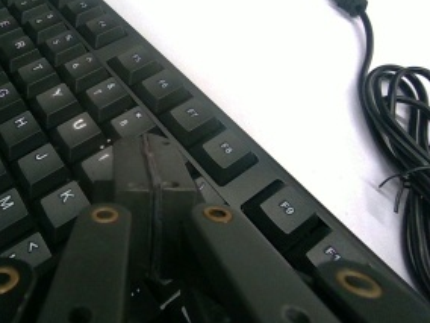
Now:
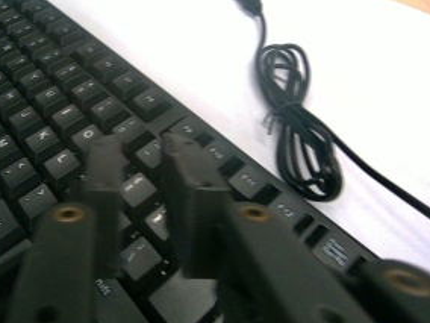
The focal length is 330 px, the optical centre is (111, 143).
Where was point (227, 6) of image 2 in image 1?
[312, 1]
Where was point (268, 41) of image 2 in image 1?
[376, 57]
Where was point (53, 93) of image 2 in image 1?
[84, 123]
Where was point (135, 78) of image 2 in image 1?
[203, 109]
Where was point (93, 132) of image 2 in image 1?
hidden
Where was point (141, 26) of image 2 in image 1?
[199, 21]
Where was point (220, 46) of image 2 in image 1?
[307, 58]
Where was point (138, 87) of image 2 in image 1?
[208, 124]
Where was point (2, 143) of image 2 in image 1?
[5, 202]
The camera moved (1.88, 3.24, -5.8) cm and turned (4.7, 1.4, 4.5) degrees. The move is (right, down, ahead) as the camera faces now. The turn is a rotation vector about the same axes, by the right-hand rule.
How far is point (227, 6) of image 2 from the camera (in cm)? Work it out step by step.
Same point in image 1: (312, 1)
Lens distortion: small
With the camera's turn undone = (312, 1) rotated by (-4.7, -1.4, -4.5) degrees = (285, 20)
Parallax in x = 285 - 227 = 58 px
Pixels from centre = 285 - 111 = 174 px
Depth = (focal length * move right - pixels from centre * move ahead) / parallax = (330 * 1.88 - 174 * (-5.8)) / 58 = (620.4 - (-1009.2)) / 58 = 1629.6 / 58 = 28.1 cm
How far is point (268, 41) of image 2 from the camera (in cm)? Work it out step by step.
Same point in image 1: (376, 57)
Lens distortion: small
With the camera's turn undone = (376, 57) rotated by (-4.7, -1.4, -4.5) degrees = (352, 67)
Parallax in x = 352 - 268 = 84 px
Pixels from centre = 352 - 111 = 241 px
Depth = (focal length * move right - pixels from centre * move ahead) / parallax = (330 * 1.88 - 241 * (-5.8)) / 84 = (620.4 - (-1397.8)) / 84 = 2018.2 / 84 = 24.0 cm
